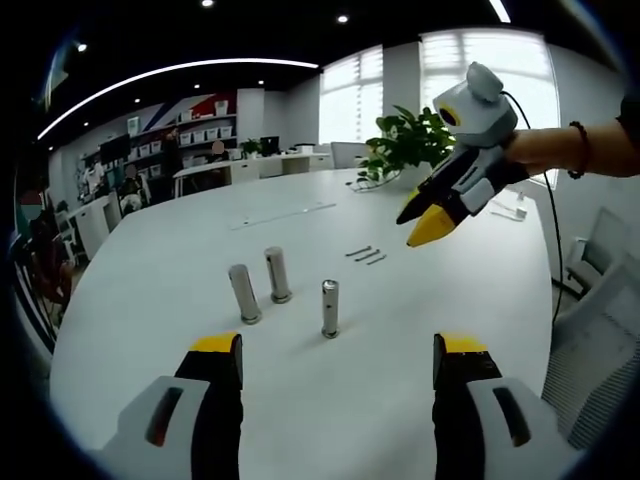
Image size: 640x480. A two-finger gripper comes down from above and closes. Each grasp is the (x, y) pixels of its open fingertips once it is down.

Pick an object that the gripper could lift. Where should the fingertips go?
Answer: [[259, 277], [294, 272]]

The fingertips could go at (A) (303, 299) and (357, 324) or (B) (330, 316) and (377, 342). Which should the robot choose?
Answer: A

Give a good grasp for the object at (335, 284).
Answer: [[307, 314], [352, 305]]

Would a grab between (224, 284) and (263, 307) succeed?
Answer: Yes

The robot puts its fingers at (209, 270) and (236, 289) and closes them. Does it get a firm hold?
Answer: No

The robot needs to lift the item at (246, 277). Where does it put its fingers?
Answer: [[226, 299], [263, 289]]

